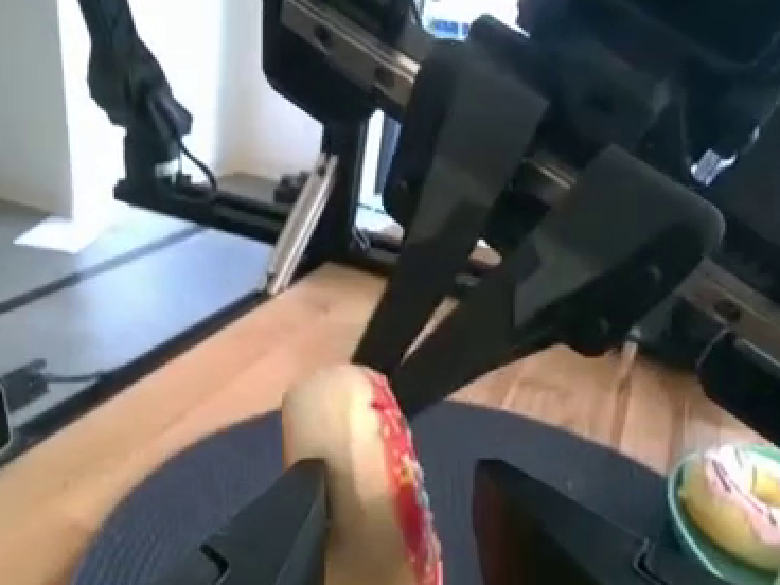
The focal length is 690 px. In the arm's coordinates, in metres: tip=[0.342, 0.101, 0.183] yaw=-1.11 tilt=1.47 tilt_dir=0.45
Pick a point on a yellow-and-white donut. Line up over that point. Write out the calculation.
Yellow-and-white donut: pixel (749, 503)
Spot straight below the gripper: (410, 486)
Offset right in the image ≈ 0.232 m
Offset up in the image ≈ 0.218 m (measured parallel to the ground, though from here the point appears below the landing spot)
Image right, in the arm's axes = (cos(yaw), sin(yaw)) = (cos(-1.11), sin(-1.11)) = (0.445, -0.896)
Image up, in the arm's axes = (-sin(yaw), cos(yaw)) = (0.896, 0.445)
Move = offset right · image right + offset up · image up = 0.232 · (0.445, -0.896) + 0.218 · (0.896, 0.445) = (0.299, -0.111) m
Target = tip + move = (0.342, 0.101) + (0.299, -0.111) = (0.641, -0.010) m
Length of the move = √(0.299² + (-0.111)²) = 0.319 m
Lined up before moving (within 0.02 m)? 0.319 ≥ 0.02, so no
